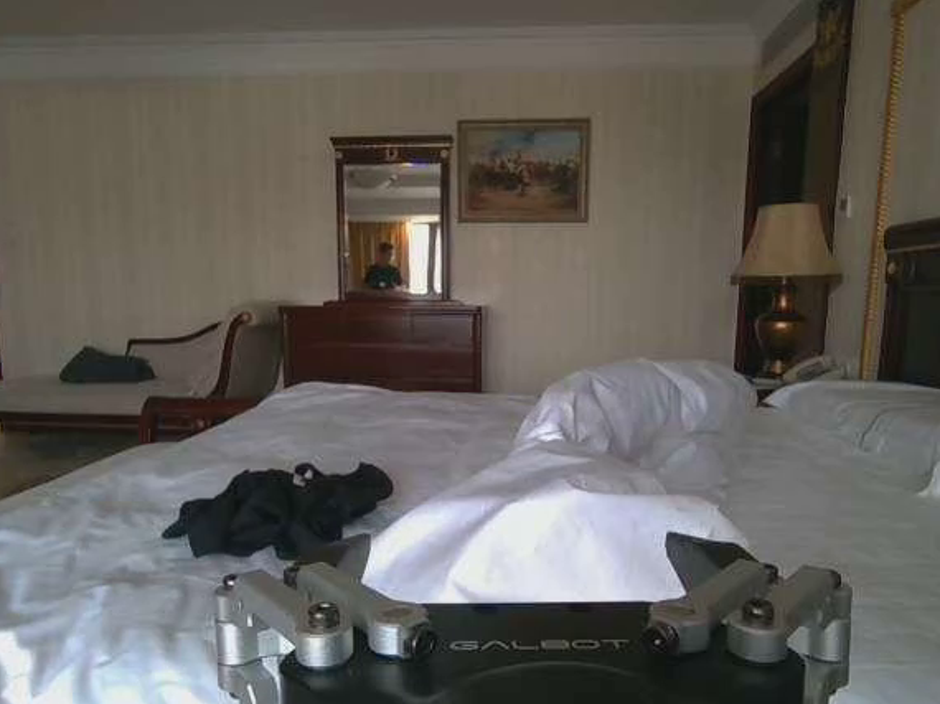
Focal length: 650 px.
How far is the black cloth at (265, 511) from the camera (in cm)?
92.0
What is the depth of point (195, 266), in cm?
414.8
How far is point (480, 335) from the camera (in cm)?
364.4
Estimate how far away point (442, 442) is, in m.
1.45
